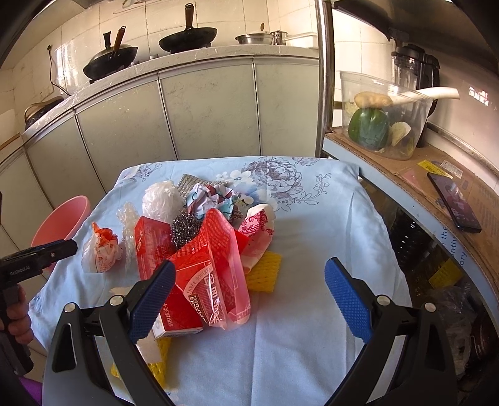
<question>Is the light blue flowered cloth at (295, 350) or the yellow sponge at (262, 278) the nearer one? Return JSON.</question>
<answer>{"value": "light blue flowered cloth"}</answer>
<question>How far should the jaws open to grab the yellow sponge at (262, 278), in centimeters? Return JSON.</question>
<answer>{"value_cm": 2.6}</answer>
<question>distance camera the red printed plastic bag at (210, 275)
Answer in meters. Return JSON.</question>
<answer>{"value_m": 0.147}</answer>
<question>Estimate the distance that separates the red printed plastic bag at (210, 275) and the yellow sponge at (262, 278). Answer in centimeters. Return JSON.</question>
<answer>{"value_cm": 5.5}</answer>
